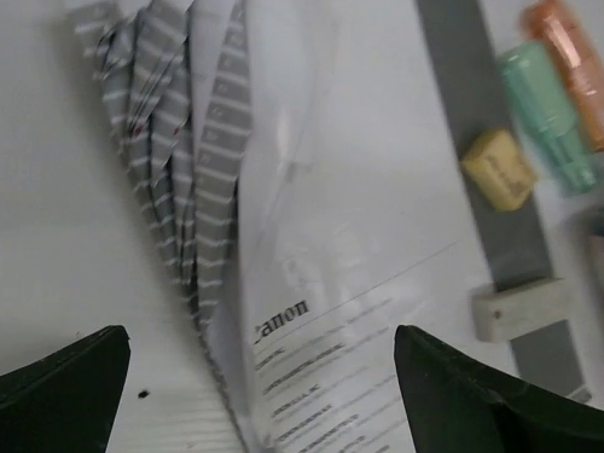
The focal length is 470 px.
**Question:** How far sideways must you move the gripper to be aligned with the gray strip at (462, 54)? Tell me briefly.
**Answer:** For the gray strip at (462, 54): 9.8 centimeters right.

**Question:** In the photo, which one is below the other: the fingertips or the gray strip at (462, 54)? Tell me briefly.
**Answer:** The fingertips appear below the gray strip at (462, 54) in the photo.

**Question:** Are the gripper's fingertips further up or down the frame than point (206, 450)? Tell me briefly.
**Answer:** The gripper's fingertips are further up in the frame.

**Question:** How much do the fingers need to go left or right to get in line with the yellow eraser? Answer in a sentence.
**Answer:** That's 10.9 centimeters right.

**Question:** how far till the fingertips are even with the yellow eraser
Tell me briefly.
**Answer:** 9.9 centimeters forward.

